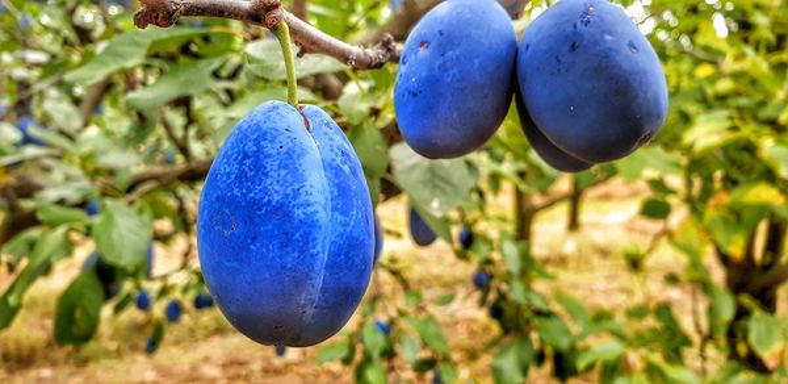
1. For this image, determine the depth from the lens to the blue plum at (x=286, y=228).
0.230 meters
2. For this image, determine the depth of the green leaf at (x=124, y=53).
0.364 meters
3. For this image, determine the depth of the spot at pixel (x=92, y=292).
0.481 meters
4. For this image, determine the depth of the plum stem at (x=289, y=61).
0.235 meters
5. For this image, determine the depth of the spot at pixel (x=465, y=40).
0.261 meters
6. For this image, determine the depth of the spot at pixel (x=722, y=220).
0.525 meters
